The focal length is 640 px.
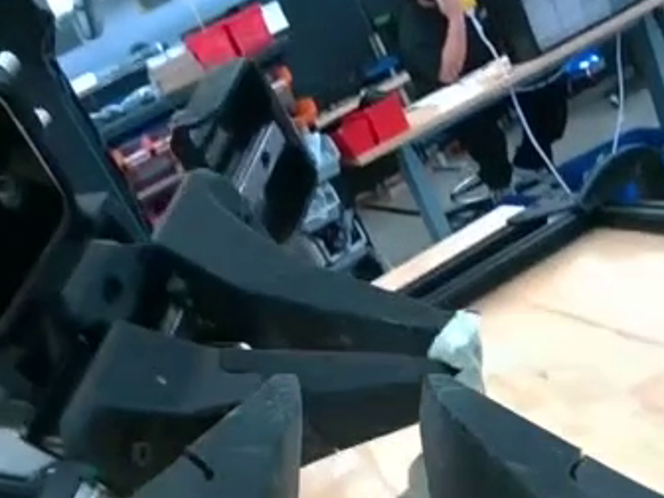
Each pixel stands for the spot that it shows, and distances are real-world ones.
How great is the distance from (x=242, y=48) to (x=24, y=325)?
1962mm

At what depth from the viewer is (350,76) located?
3711 mm

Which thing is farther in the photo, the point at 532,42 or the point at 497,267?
the point at 532,42

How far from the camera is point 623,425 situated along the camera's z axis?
34.4 centimetres

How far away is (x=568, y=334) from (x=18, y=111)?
39.6 centimetres

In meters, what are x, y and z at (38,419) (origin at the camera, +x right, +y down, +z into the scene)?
(-0.070, 0.041, 0.147)

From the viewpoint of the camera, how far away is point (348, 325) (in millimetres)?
142

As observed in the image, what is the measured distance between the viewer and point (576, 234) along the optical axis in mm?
592

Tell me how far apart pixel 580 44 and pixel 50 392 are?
7.853 ft

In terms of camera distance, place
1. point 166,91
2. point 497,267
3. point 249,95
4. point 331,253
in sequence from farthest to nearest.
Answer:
point 331,253, point 166,91, point 497,267, point 249,95

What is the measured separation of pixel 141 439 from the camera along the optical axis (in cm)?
13.5

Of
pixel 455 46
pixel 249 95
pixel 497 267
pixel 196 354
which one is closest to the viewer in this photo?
pixel 196 354

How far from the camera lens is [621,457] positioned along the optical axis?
1.063 ft

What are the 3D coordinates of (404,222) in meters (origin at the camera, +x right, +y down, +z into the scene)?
(0.375, -0.135, 3.433)

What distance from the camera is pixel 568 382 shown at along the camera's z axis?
0.401 m

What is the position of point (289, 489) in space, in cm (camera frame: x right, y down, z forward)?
(-0.6, 3.2, 8.4)

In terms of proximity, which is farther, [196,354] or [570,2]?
[570,2]

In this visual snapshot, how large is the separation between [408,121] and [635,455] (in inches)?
79.36

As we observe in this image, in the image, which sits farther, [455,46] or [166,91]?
[455,46]

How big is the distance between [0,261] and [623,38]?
9.973 feet

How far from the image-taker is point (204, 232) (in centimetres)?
15.8

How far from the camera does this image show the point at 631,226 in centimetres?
55.7

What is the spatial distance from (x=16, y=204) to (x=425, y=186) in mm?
2355
